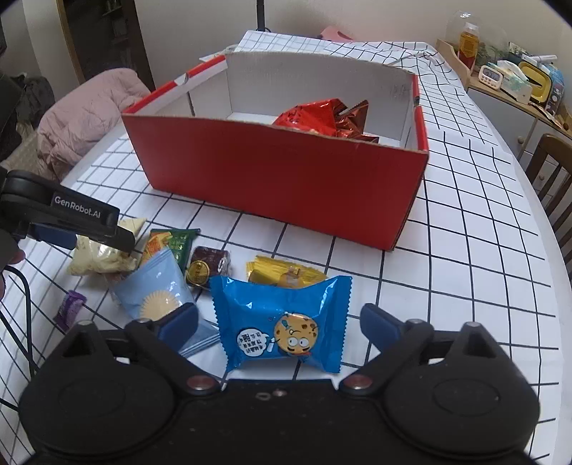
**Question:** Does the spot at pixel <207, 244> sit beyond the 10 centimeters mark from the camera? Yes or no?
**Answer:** yes

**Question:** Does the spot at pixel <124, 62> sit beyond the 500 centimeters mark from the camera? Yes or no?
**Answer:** no

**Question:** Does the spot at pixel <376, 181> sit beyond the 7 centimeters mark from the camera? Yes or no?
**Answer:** yes

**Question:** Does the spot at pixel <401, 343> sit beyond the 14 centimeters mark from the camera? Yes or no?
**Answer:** no

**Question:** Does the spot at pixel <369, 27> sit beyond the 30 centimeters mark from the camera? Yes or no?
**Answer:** yes

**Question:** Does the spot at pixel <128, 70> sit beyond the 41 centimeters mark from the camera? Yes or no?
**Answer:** yes

